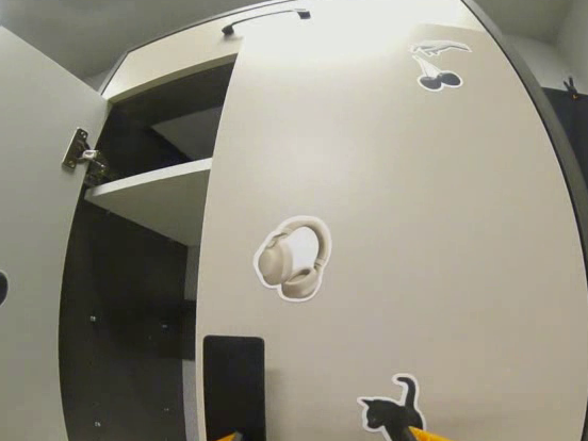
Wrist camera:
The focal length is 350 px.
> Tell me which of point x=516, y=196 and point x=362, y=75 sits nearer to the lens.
Closer: point x=516, y=196
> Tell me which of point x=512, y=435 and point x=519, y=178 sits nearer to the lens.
Closer: point x=512, y=435
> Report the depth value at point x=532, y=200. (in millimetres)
Close to 194 mm.
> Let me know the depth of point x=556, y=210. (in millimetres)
Close to 186 mm.
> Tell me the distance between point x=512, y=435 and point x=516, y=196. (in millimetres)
I get 179 mm.
